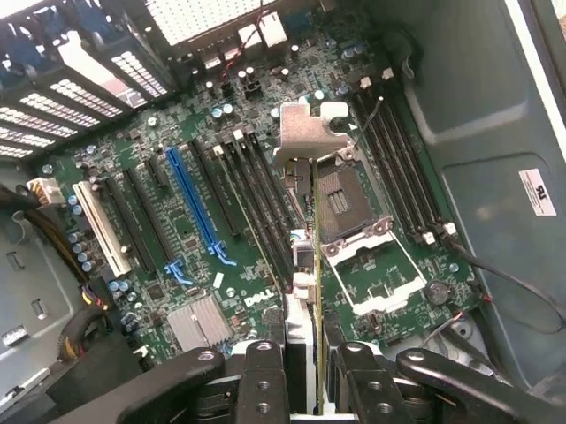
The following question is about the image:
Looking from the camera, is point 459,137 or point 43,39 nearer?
point 43,39

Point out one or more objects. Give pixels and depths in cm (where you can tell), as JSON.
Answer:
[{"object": "gpu", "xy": [316, 266]}, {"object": "board", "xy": [178, 222], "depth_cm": 30.7}, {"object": "socket", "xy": [340, 199], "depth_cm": 30.9}]

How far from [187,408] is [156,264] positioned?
0.23 meters

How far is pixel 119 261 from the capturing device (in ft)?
0.96

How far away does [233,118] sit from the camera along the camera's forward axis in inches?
11.95

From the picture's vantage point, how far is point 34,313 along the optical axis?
0.24 m

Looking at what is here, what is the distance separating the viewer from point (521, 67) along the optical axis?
0.18m

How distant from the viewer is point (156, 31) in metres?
0.24

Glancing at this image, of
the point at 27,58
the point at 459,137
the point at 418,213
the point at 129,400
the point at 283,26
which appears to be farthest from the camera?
the point at 418,213

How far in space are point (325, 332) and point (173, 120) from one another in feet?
0.79

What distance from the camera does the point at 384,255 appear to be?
0.32 metres

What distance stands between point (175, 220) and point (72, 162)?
0.10 meters

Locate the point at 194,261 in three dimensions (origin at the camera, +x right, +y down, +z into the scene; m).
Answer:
(-0.078, 0.040, 0.309)

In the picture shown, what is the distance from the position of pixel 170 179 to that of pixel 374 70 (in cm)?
20.3

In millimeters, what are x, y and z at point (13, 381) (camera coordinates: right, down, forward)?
(-160, 99, 206)

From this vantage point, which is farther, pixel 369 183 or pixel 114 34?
pixel 369 183

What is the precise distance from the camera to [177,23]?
0.24m

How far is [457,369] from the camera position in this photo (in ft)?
0.31
